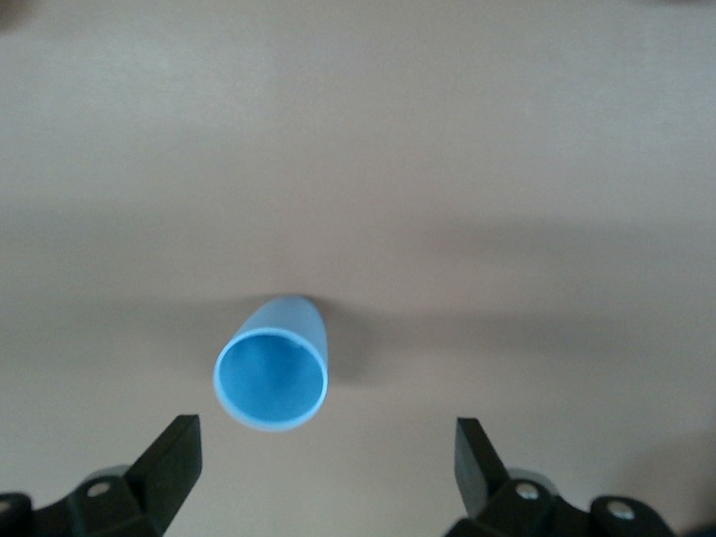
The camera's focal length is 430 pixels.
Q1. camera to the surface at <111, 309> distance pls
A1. The surface at <111, 309> sits about 0.400 meters away.

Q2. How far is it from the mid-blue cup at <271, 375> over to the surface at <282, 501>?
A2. Looks like 0.186 meters.

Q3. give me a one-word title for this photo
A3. cup

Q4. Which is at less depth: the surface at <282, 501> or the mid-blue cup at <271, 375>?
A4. The mid-blue cup at <271, 375> is closer to the camera.

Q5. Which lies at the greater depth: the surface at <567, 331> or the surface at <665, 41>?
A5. The surface at <567, 331>, it's more distant.

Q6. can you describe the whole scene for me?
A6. an empty-looking blue cup sits on a smooth, pale grey-beige surface with soft shadows spreading to either side of it. two black gripper fingers with visible screws come in from the bottom left and bottom right corners. the rest of the surface is mostly bare.

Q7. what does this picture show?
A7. a light blue cup on a plain greyish surface, with two black gripper fingers poking in at the bottom of the frame.

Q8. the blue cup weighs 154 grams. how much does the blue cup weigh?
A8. it weighs 154 grams.

